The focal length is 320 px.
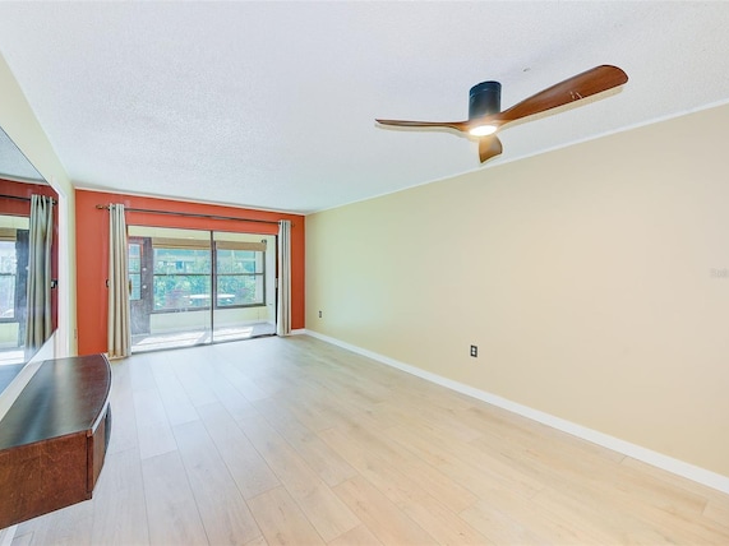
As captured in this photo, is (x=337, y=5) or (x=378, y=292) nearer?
(x=337, y=5)

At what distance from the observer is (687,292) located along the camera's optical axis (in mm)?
2265

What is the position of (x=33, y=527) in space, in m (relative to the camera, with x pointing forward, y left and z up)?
(1.59, 1.73, -1.33)

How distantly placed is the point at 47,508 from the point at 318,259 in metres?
4.86

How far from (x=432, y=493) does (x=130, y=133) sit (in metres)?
3.29

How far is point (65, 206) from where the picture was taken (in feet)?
10.8

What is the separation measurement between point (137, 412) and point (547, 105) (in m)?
3.79

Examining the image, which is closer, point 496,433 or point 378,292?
point 496,433

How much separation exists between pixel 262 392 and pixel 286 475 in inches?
55.1

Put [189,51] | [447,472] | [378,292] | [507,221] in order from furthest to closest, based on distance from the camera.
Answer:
1. [378,292]
2. [507,221]
3. [447,472]
4. [189,51]

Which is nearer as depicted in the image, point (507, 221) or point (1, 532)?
point (1, 532)

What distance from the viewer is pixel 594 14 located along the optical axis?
1368 mm

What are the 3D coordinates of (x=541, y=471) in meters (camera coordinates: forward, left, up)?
(2.23, -1.17, -1.32)

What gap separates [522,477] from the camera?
2.15 m

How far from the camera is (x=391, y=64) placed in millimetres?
1633

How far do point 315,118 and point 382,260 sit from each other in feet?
8.55

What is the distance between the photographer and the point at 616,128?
2492 millimetres

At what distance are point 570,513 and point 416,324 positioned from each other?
2371 millimetres

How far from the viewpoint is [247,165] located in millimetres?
3174

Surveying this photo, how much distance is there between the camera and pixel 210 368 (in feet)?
13.4

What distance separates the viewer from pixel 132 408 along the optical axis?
290 centimetres

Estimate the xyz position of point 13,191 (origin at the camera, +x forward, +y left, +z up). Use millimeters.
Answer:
(1428, 1654, 381)

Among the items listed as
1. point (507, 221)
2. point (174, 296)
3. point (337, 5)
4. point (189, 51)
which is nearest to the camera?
point (337, 5)
